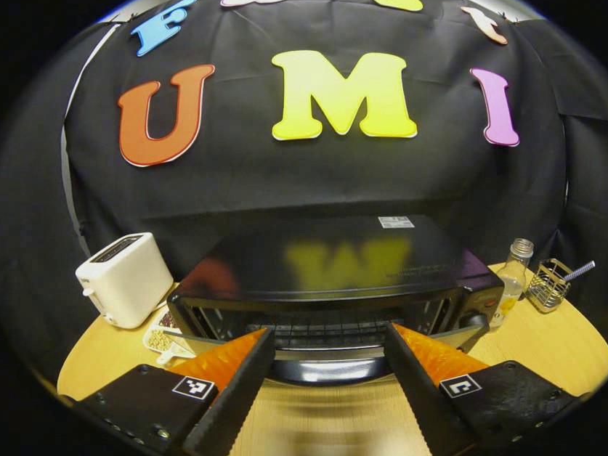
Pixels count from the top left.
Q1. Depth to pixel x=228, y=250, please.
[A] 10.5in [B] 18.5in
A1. [A] 10.5in

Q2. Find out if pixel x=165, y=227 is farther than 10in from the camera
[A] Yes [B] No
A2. [A] Yes

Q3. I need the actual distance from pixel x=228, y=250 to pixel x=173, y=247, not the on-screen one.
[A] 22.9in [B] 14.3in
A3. [B] 14.3in

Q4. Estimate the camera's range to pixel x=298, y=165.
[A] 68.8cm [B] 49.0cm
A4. [B] 49.0cm

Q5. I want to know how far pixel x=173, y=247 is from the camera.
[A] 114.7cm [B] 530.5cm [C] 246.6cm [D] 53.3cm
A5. [D] 53.3cm

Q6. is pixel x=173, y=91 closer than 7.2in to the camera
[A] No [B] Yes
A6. [A] No

